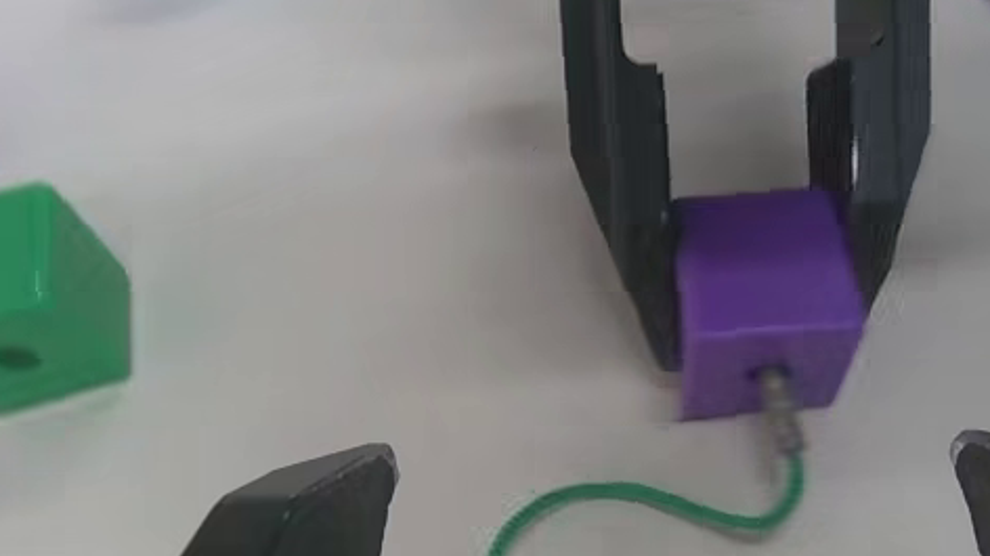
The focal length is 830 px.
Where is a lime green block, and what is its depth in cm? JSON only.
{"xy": [30, 296], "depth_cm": 13.6}
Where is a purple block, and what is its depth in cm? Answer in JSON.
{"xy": [766, 292], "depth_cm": 13.0}
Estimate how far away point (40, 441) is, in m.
0.157
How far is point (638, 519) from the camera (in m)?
0.140
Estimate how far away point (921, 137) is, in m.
0.134
